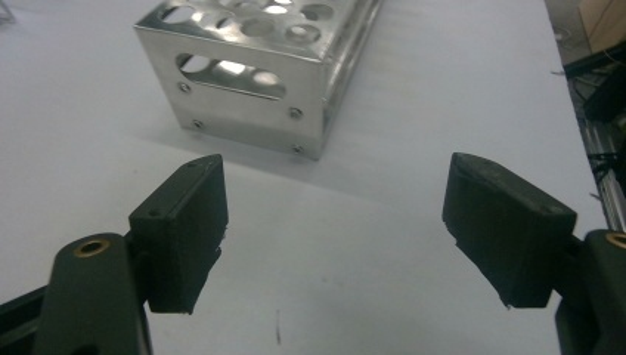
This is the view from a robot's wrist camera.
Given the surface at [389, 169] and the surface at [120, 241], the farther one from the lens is the surface at [389, 169].
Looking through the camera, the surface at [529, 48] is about 28.0 cm away.
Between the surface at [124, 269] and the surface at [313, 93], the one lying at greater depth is the surface at [313, 93].
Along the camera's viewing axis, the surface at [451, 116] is 23.0 cm out.
